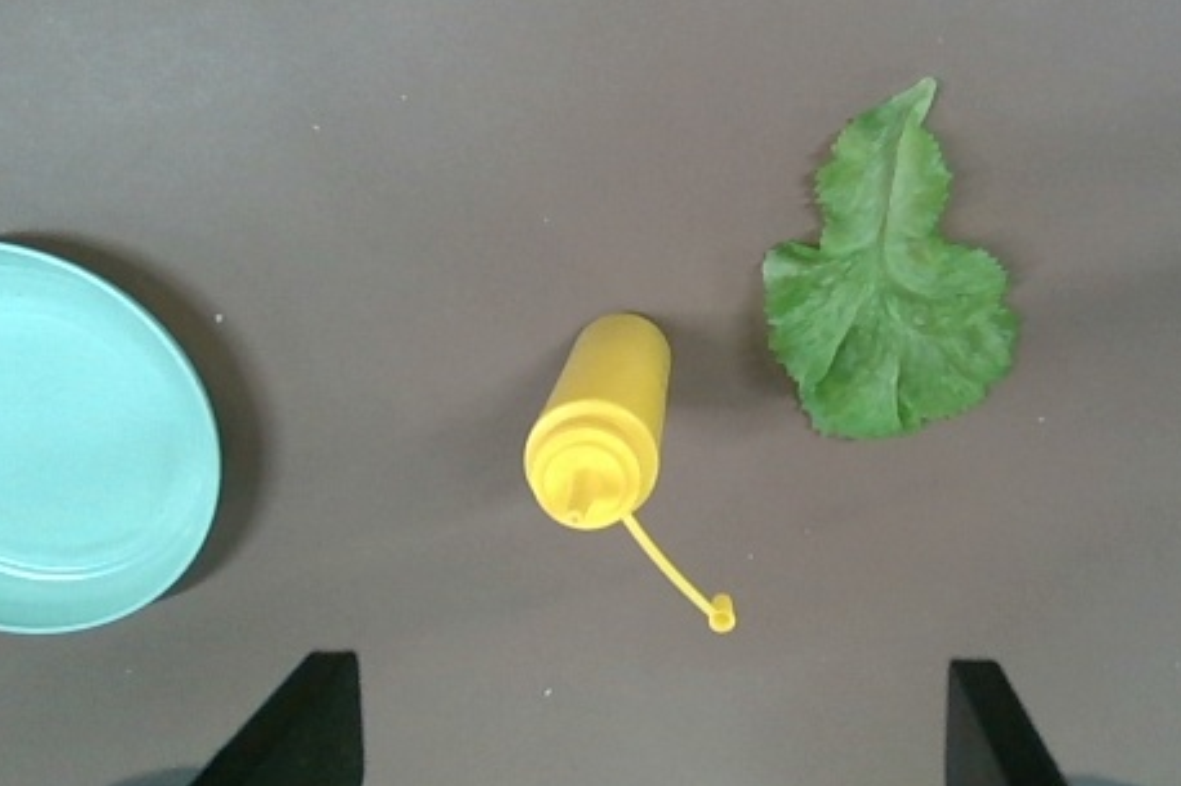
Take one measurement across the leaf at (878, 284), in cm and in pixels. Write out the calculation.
True size ≈ 14.1 cm
Edges: (830, 155), (929, 421)
Apparent size = √((929 - 830)² + (421 - 155)²) = 284 px
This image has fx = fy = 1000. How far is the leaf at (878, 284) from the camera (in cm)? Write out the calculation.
Depth = focal length · true size / apparent size = 1000 · 14.1 / 284 = 49.6 cm
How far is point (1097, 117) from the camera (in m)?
0.460
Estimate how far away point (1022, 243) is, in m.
0.475
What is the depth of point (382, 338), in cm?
48.1
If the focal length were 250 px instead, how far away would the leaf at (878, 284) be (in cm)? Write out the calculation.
Depth = focal length · true size / apparent size = 250 · 14.1 / 284 = 12.4 cm
